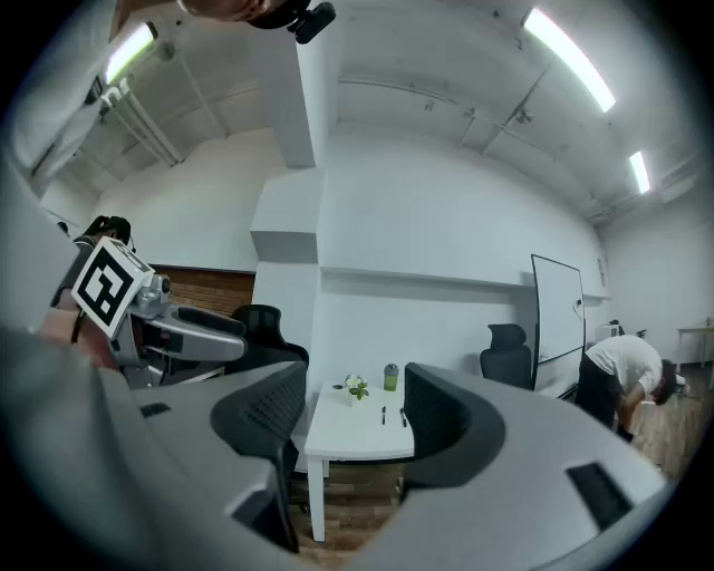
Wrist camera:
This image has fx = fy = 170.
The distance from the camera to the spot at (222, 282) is 109.5 centimeters.
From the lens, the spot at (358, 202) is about 112.2 centimeters away.
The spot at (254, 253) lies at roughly 103.2 centimeters from the camera.
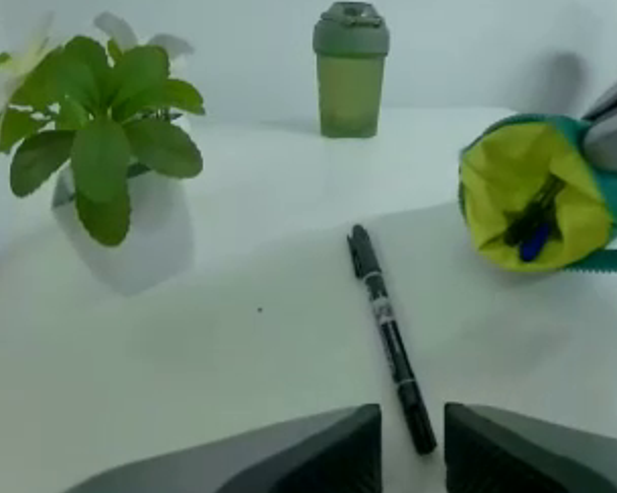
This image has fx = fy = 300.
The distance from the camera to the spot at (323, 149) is 34.1 centimeters.
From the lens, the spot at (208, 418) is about 12.2 centimeters away.
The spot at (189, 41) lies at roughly 43.1 centimeters from the camera.
